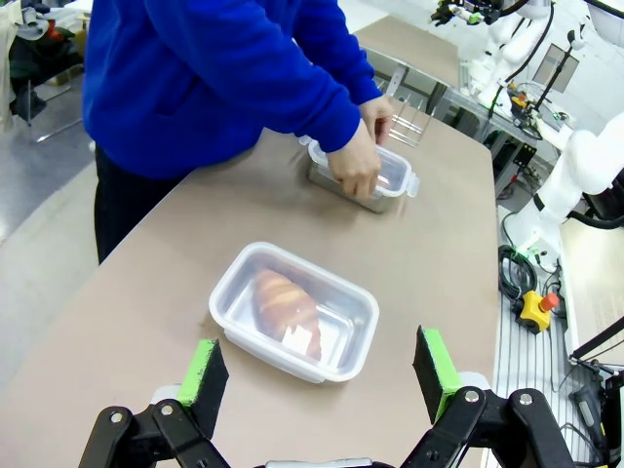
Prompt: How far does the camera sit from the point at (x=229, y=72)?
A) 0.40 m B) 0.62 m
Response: A)

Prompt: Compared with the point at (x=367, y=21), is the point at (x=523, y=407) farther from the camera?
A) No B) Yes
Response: A)

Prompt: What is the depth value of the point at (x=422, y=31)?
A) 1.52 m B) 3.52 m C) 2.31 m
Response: C)

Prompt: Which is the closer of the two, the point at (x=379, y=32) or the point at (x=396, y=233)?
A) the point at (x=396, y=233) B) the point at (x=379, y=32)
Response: A)

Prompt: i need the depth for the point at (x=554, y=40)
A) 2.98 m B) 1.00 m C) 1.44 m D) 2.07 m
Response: D)

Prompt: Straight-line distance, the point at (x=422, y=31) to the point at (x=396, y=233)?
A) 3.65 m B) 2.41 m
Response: B)

